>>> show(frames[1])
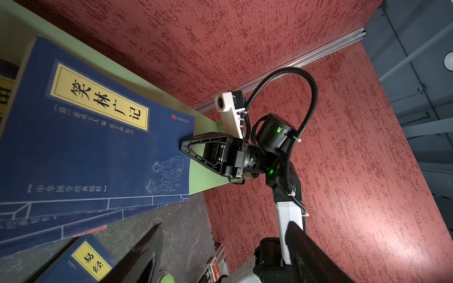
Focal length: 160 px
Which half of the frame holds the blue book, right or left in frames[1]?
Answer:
left
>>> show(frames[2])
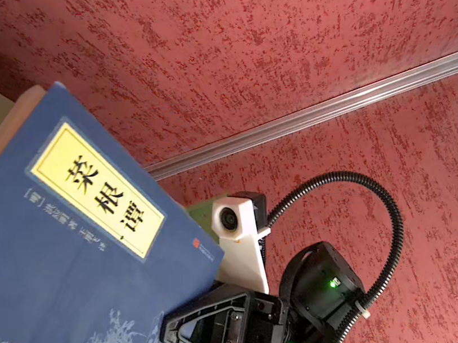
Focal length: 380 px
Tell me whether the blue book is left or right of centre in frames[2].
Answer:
left
